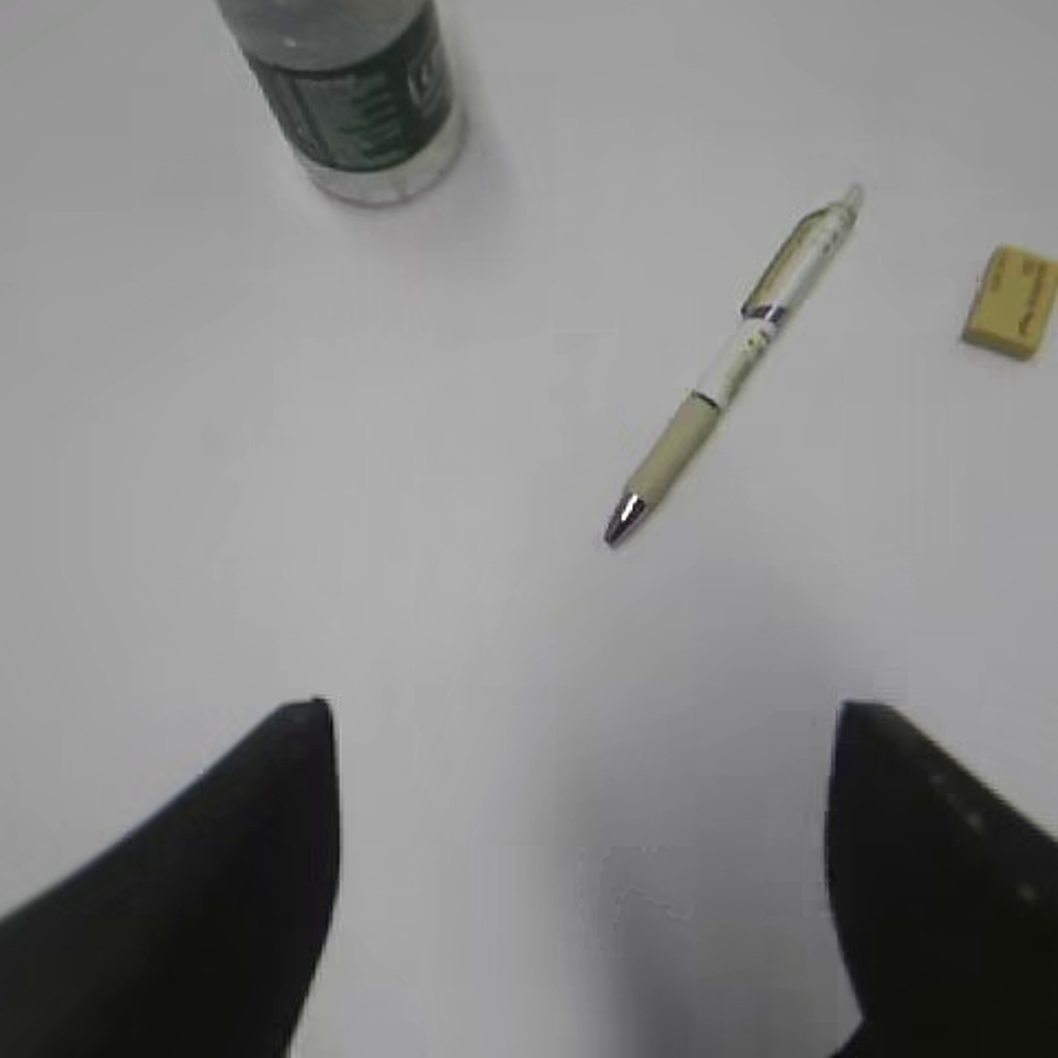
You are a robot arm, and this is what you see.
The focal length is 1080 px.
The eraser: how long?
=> Approximately 1.3 inches.
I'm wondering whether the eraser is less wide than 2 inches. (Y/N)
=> Y.
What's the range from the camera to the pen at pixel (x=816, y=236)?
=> Approximately 13.8 inches.
